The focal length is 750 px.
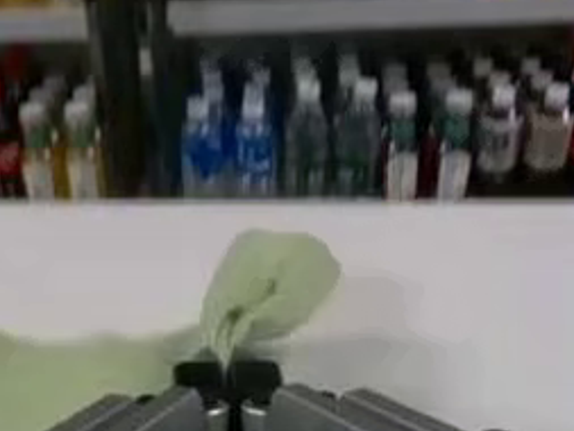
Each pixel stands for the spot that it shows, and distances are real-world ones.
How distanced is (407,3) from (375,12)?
42 millimetres

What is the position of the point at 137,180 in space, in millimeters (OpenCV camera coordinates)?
(-224, -52, 1100)

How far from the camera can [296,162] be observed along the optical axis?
1126mm

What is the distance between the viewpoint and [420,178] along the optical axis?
1.160m

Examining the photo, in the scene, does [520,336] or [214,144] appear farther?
[214,144]

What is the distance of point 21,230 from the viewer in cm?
35.3

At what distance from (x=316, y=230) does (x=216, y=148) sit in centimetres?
77.5

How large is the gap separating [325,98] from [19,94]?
47.8 cm

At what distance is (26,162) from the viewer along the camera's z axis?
1.127 meters

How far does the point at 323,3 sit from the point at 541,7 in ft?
0.931

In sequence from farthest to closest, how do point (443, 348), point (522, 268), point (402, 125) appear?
point (402, 125) → point (522, 268) → point (443, 348)

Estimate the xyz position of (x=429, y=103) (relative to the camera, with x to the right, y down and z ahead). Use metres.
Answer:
(0.206, -0.165, 1.134)

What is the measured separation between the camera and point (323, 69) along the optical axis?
1.229 metres

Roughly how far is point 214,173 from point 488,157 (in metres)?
0.399

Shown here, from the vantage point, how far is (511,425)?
0.253 m

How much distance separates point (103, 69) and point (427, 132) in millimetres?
478

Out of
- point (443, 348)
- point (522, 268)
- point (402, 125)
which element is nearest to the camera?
point (443, 348)

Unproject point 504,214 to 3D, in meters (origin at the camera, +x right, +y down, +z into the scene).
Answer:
(0.102, -0.001, 0.372)

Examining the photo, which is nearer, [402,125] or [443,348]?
[443,348]

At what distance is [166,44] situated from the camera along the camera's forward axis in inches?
40.43

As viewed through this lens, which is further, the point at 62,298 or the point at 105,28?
the point at 105,28

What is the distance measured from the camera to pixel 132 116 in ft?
3.362

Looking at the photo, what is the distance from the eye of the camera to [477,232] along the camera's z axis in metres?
0.356
